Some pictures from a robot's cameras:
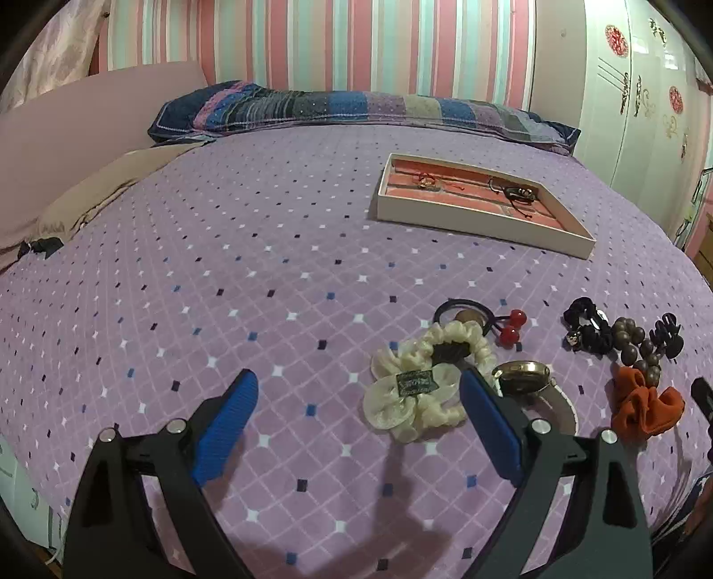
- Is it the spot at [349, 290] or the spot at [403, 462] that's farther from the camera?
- The spot at [349, 290]
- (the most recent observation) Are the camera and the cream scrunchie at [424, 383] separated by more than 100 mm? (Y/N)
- Y
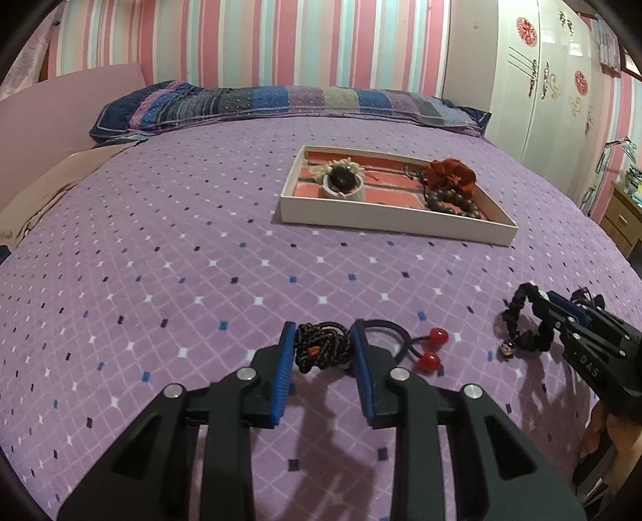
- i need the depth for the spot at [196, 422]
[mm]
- 57 mm
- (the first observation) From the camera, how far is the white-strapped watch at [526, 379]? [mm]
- 145 mm
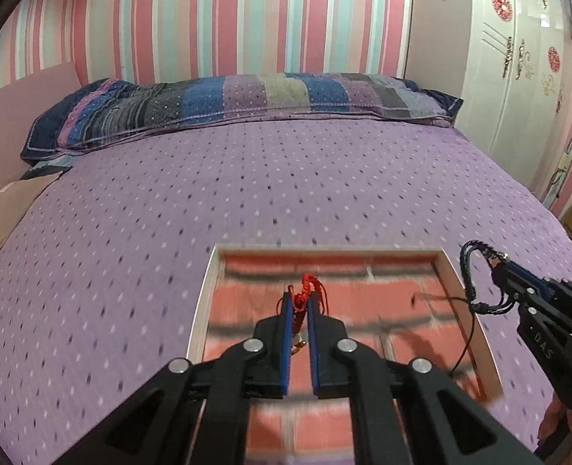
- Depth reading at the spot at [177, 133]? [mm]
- 770 mm
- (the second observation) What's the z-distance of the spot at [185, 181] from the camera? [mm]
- 396 mm
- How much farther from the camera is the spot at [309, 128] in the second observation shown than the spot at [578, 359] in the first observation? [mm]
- 569 mm
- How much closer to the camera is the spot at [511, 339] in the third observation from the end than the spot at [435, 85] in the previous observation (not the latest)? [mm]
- 1183 mm
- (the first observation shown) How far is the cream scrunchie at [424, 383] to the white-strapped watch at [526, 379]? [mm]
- 69 mm
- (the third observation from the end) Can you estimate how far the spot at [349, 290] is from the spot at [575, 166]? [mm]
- 1306 mm
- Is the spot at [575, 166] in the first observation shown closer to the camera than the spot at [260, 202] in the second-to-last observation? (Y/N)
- N
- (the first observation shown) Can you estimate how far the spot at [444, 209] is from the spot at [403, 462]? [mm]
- 278 mm
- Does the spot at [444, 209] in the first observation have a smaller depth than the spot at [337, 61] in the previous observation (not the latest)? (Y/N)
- Y
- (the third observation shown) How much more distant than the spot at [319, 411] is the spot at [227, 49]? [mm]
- 926 mm
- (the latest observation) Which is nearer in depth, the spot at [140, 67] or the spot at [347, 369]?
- The spot at [347, 369]
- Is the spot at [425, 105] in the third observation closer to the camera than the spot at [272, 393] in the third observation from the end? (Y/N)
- N
